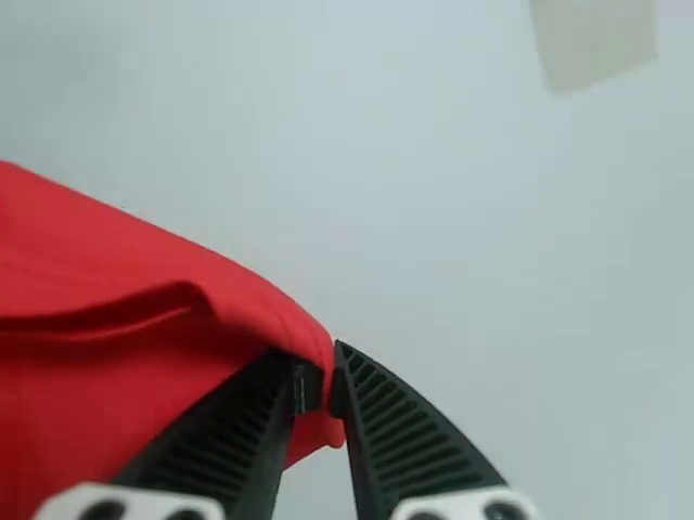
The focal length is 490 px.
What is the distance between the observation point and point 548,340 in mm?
315

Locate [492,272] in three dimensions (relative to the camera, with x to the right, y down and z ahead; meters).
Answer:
(0.084, 0.007, 0.303)

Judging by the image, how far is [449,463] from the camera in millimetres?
88

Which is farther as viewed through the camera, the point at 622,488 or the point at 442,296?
the point at 622,488

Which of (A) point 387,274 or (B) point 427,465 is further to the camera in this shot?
(A) point 387,274

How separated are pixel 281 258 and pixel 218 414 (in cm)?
17.7

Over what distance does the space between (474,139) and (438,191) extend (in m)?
0.037

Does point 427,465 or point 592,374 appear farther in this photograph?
point 592,374

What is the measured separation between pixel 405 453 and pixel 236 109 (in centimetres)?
21.2

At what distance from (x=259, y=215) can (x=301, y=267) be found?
0.037 meters

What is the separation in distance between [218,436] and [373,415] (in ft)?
0.100

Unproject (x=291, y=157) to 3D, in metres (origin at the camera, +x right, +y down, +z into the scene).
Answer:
(-0.036, -0.056, 0.266)

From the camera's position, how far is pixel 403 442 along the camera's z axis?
0.306 ft

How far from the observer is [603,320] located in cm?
31.7

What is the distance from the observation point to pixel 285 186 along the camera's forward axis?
10.53 inches

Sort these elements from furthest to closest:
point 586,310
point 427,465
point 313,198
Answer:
point 586,310
point 313,198
point 427,465

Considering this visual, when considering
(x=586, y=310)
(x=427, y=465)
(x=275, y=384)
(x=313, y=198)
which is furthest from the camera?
(x=586, y=310)

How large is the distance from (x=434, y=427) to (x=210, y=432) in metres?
0.043

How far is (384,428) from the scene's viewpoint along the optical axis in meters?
0.097

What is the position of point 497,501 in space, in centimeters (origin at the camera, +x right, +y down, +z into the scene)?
(2.2, 3.8, 7.8)

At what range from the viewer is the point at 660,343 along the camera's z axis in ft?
1.044

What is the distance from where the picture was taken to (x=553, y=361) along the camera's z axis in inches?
12.50

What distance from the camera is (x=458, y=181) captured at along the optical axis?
0.289 metres
